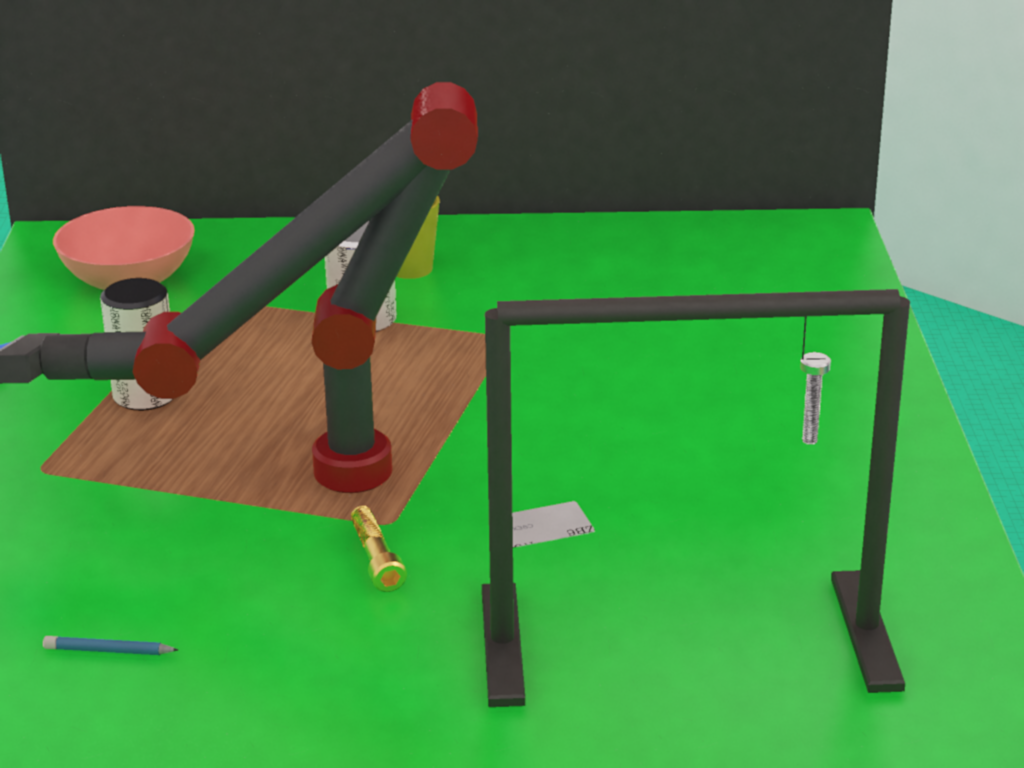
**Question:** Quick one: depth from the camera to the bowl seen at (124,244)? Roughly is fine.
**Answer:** 2.3 m.

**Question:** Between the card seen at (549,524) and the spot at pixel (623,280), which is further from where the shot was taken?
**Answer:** The spot at pixel (623,280).

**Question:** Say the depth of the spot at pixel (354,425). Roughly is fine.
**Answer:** 1.9 m.

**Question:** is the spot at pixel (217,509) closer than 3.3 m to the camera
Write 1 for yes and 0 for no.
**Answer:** 1

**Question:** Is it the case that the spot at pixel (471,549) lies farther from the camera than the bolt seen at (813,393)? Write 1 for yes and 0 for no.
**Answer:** 1

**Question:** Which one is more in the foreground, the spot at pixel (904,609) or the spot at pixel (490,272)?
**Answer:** The spot at pixel (904,609).

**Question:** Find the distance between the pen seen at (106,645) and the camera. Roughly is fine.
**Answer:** 1.7 m.

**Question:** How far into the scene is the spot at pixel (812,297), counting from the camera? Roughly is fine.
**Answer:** 1.5 m.

